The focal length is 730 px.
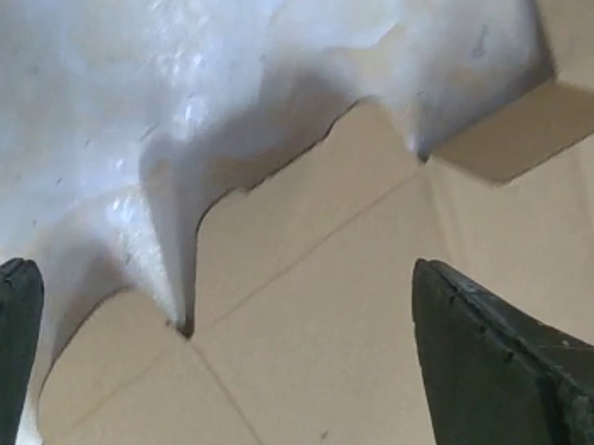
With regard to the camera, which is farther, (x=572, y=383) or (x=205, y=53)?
(x=205, y=53)

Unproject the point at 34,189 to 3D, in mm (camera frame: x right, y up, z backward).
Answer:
(-65, 8, -174)

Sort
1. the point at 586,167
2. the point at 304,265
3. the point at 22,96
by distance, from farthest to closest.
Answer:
1. the point at 586,167
2. the point at 304,265
3. the point at 22,96

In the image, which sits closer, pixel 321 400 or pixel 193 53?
pixel 193 53

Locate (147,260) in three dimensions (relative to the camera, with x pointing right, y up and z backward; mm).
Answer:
(-42, -10, -199)

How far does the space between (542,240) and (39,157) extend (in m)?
0.143

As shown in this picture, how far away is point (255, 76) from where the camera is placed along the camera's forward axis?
0.194 m

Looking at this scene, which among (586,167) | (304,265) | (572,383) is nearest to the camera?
(572,383)

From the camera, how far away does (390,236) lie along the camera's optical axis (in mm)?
199

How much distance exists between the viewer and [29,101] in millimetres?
165

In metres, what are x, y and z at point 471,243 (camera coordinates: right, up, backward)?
(0.049, -0.006, -0.215)

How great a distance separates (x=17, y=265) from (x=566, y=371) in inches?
3.79

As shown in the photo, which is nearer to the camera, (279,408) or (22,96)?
(22,96)

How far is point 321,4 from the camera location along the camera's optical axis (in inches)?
7.68

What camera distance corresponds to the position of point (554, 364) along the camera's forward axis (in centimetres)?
9.5

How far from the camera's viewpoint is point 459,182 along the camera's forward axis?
0.667ft

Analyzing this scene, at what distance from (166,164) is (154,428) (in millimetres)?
68

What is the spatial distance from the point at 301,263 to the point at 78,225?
58 mm

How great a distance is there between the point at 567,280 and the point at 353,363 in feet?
0.245

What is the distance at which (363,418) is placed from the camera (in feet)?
0.706

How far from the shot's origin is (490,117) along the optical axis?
239 mm

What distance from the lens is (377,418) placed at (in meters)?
0.217
